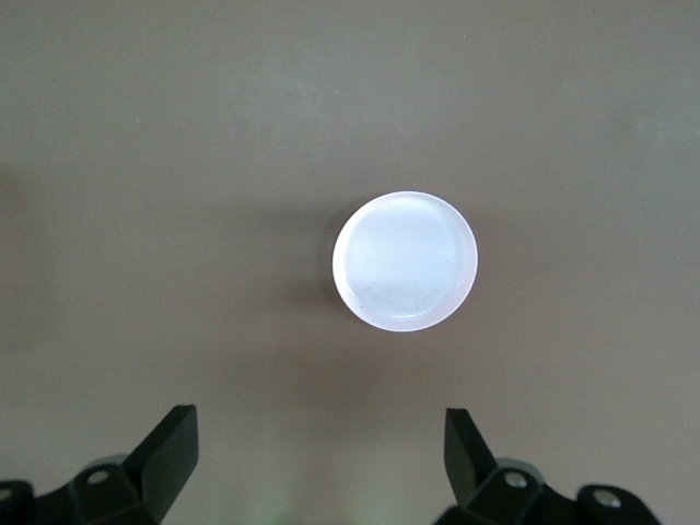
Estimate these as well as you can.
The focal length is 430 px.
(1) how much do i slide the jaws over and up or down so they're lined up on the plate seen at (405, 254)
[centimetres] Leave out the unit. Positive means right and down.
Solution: 8, -3
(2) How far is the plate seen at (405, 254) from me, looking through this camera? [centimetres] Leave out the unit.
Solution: 55
